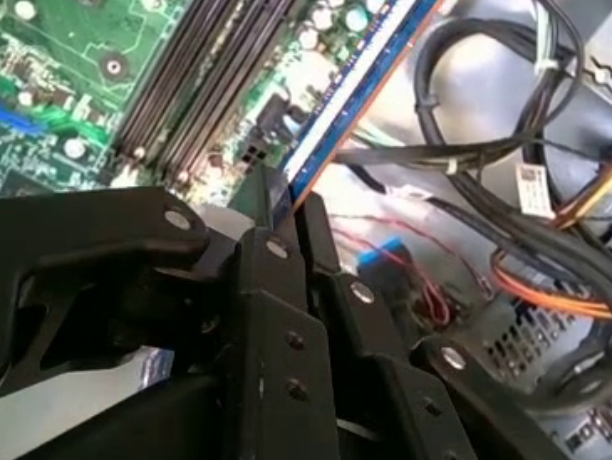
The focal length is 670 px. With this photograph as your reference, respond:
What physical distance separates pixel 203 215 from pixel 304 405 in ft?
0.192

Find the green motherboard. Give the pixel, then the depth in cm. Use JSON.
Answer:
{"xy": [56, 44], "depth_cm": 24.9}

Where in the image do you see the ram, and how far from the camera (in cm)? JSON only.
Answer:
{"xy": [376, 51], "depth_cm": 14.4}

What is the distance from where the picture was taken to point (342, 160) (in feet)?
0.756

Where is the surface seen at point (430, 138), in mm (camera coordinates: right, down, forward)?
(49, -36, 269)

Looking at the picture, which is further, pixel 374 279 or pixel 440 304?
pixel 440 304

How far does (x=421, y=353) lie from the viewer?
11.5 centimetres

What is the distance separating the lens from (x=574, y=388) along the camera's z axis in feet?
0.836

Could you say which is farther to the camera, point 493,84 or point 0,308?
point 493,84

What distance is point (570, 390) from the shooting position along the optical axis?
255mm

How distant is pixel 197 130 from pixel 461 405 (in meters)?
0.188

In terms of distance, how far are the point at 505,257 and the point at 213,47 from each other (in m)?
0.159

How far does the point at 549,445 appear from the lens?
0.342ft

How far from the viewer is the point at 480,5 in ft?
0.901

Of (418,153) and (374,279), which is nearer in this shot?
(418,153)

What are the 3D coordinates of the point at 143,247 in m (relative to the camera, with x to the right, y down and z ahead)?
(-0.025, 0.003, 0.100)

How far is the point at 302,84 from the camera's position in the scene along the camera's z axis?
25.8 centimetres

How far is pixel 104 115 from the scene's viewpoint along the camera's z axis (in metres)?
0.264
